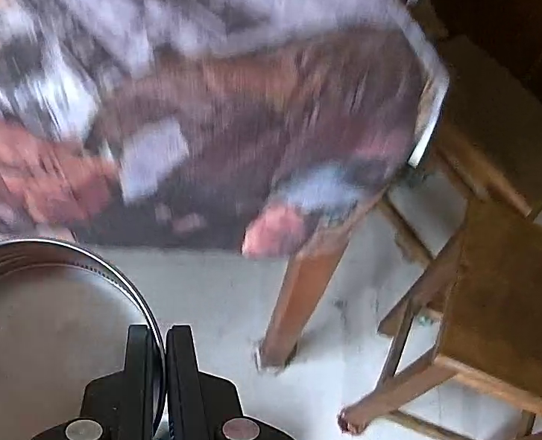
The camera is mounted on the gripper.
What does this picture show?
A gripper with dark fingers holds the rim of a round metal object near a table draped with a patterned cloth, with wooden furniture to the right.
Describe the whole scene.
A table with a wooden leg is covered by a blurry, multicoloured patterned cloth, and brown wooden furniture stands to its right on a pale floor. In the lower left, two dark gripper fingers are closed on the edge of a round, shiny metal object.
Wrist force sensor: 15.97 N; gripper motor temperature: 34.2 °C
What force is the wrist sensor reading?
The wrist force sensor reads 15.97 N.
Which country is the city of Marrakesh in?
Morocco
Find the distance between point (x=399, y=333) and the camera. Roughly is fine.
Close to 0.76 meters.
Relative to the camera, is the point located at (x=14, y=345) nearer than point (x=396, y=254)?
yes
